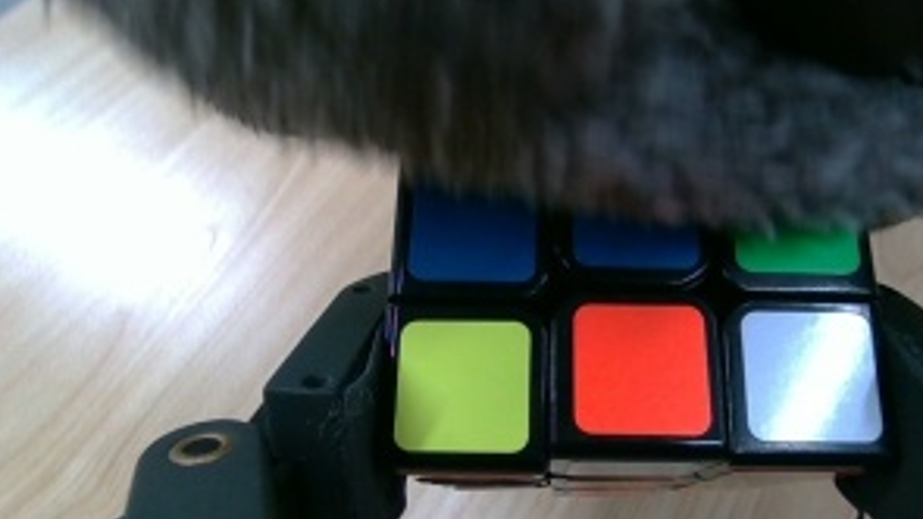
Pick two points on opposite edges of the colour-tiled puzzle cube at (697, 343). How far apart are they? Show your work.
Actual size ≈ 4.9 cm
Edges: (388, 334), (876, 349)
Apparent size = √((876 − 388)² + (349 − 334)²) = 488 px
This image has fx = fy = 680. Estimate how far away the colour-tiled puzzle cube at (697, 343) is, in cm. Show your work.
Distance from the camera = focal length × actual size / apparent size = 680 × 4.9 / 488 = 6.8 cm
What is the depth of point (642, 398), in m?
0.07
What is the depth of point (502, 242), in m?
0.07
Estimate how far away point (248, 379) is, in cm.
21.2
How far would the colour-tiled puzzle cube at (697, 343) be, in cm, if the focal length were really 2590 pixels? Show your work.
Distance from the camera = focal length × actual size / apparent size = 2590 × 4.9 / 488 = 26.0 cm
